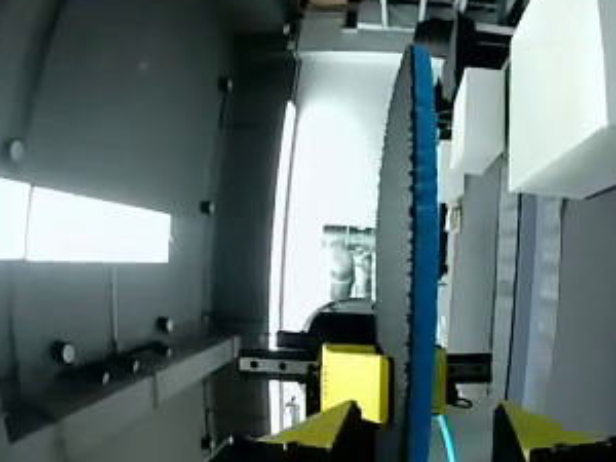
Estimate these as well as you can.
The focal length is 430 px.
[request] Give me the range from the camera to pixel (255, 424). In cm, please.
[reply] 483.3 centimetres
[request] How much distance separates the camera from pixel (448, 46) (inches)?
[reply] 147.3 inches
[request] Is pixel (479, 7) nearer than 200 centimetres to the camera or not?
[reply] No
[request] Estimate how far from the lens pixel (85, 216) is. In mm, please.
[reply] 1807 millimetres
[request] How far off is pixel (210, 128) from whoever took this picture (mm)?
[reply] 4816 millimetres
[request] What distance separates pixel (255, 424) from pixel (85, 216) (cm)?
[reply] 384.1 centimetres
